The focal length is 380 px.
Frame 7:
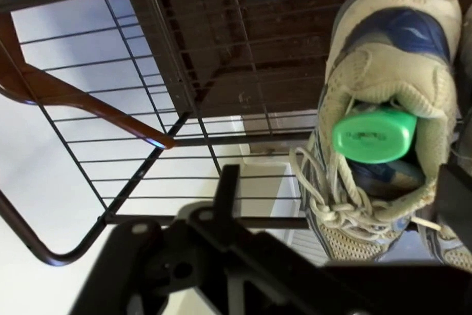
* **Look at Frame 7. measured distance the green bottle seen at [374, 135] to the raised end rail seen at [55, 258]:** 41.5 cm
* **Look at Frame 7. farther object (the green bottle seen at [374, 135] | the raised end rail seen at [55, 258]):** The raised end rail
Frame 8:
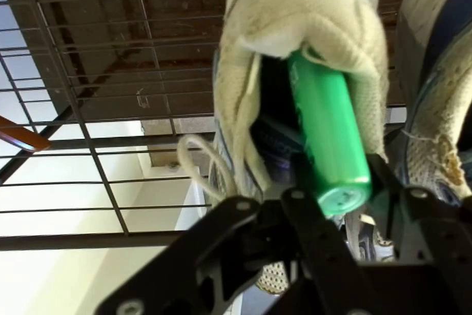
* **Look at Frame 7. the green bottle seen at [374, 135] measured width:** 2.9 cm
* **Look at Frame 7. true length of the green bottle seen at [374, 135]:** 4.1 cm
